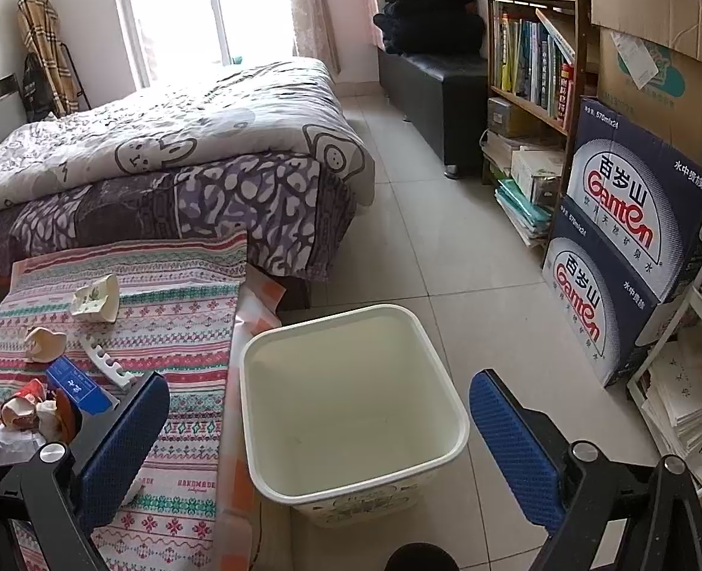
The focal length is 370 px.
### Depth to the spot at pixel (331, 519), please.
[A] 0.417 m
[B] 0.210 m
A

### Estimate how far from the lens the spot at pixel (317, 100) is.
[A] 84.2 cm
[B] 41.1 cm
A

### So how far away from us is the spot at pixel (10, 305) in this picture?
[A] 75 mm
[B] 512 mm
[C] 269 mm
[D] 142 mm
B

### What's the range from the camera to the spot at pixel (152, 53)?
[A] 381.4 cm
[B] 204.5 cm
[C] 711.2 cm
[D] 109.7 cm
B

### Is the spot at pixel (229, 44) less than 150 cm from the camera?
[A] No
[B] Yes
A

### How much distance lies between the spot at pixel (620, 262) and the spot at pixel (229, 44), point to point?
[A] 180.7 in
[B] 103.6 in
B

